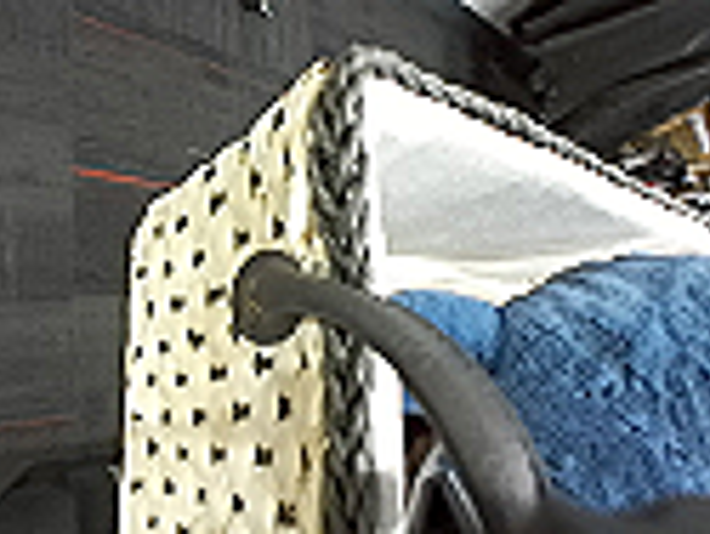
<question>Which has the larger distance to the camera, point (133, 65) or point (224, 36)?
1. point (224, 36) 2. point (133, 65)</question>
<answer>1</answer>
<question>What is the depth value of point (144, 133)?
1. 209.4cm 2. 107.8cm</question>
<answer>2</answer>
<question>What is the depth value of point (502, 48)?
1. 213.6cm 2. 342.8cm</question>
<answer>1</answer>
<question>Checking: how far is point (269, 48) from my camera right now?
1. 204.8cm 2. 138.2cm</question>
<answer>2</answer>
